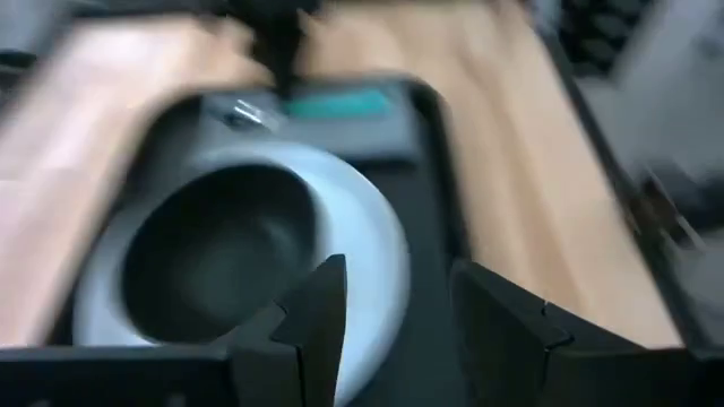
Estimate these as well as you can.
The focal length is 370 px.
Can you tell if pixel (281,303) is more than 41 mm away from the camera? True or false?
True
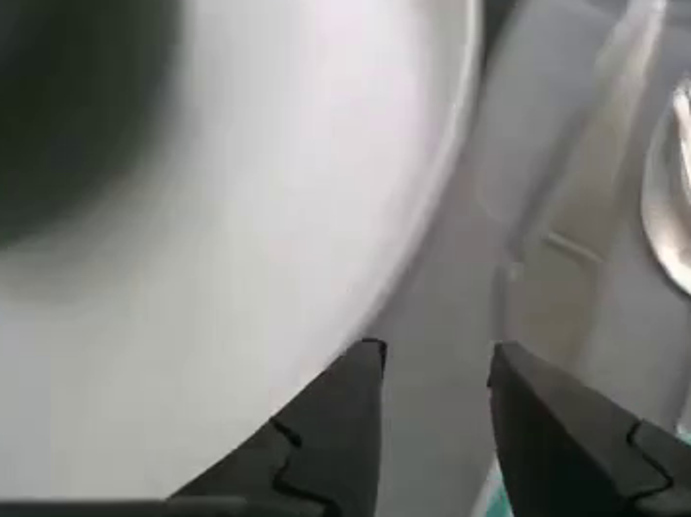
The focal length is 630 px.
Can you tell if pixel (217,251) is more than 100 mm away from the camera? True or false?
True
